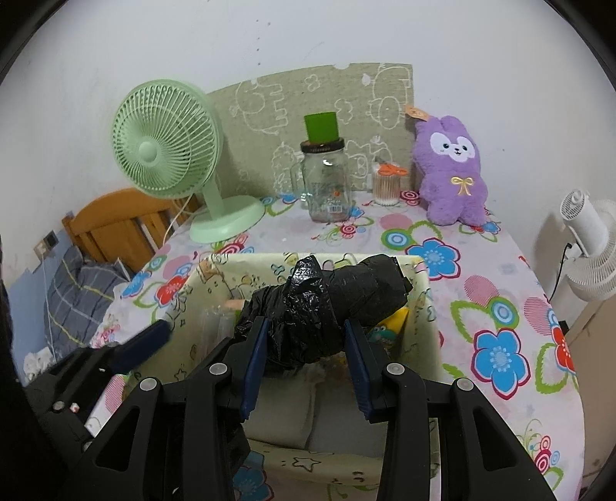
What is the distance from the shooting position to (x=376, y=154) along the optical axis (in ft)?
1.463

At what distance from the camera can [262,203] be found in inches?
20.64

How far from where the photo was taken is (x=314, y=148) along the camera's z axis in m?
0.331

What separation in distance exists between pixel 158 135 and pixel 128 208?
509 mm

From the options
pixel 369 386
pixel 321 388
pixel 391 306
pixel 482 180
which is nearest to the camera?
pixel 369 386

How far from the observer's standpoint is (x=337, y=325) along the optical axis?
11.4 cm

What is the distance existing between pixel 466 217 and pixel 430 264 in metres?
0.139

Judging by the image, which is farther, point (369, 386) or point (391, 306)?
point (391, 306)

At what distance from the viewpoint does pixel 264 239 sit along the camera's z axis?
405 mm

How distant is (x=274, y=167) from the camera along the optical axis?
19.93 inches

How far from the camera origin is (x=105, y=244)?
0.752 metres

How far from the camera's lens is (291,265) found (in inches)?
7.65

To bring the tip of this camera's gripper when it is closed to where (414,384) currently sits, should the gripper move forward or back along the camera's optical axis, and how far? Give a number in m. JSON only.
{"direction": "back", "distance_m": 0.062}

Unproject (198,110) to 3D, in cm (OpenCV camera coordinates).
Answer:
(-15.0, -21.3, 25.3)

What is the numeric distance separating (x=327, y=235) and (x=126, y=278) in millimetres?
856

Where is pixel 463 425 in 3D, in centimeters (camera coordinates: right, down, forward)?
(4.6, 4.8, 4.6)

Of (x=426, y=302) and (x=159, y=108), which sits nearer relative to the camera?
(x=426, y=302)

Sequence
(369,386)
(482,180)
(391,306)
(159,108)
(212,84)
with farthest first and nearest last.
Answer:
(212,84) → (482,180) → (159,108) → (391,306) → (369,386)

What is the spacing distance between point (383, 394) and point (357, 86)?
1.604 feet

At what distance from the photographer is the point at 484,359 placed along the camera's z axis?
17.6 centimetres

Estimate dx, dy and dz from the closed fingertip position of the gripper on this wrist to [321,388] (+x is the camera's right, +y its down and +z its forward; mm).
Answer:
(12, 70, 54)

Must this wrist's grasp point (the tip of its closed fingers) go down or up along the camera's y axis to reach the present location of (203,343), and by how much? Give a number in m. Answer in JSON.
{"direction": "down", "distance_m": 0.029}

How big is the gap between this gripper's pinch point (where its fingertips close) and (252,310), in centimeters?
3.6

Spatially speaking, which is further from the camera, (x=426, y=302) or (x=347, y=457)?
(x=426, y=302)

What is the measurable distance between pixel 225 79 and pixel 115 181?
51.9cm

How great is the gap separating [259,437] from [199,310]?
0.120 m

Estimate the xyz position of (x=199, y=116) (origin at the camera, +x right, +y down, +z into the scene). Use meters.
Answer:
(-0.149, -0.205, 0.260)
